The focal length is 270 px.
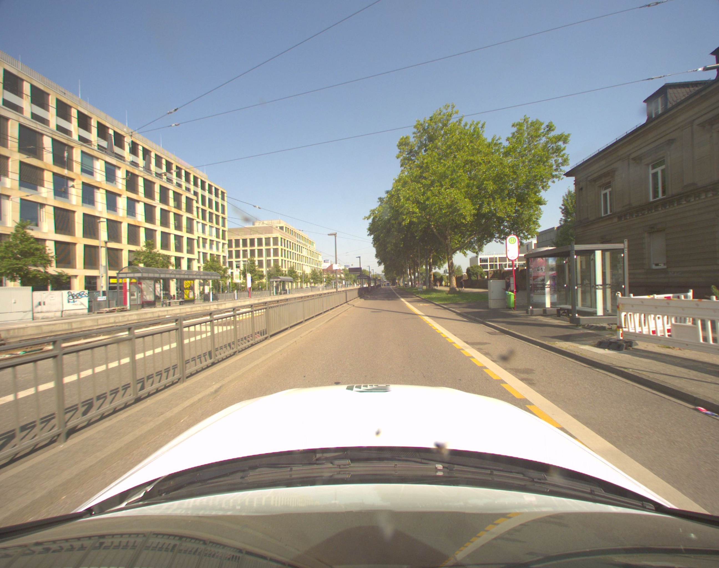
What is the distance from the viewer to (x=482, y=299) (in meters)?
19.9

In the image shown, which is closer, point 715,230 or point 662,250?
point 715,230

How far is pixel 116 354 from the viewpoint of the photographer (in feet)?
19.0

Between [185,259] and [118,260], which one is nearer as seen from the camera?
[118,260]

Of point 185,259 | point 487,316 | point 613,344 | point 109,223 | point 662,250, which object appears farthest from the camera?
point 185,259

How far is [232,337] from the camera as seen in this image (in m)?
5.24

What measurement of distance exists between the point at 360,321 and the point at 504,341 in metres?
5.85

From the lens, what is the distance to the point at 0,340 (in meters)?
9.22

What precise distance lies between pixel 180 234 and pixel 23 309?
3859 centimetres

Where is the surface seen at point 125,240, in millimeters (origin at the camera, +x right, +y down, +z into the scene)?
(-33143, -5700, 37295)

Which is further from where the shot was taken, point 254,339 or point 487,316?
point 487,316

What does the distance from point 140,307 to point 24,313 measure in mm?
6013

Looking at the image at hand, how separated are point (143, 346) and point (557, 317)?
13365mm

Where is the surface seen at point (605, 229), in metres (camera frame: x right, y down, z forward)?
(16.65, -3.59, 18.62)

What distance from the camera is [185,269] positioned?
48.3 metres

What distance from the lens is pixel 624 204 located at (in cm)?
1714

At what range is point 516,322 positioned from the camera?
32.1 feet

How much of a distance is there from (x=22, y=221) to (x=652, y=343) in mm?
38541

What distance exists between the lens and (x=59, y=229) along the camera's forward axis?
3008 centimetres

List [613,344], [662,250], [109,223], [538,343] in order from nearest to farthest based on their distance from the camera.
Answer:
[613,344], [538,343], [662,250], [109,223]

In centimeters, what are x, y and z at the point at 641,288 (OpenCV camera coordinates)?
(1653, 33, 1607)

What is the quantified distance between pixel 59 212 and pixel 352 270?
3351 cm

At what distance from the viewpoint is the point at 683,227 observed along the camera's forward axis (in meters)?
13.8
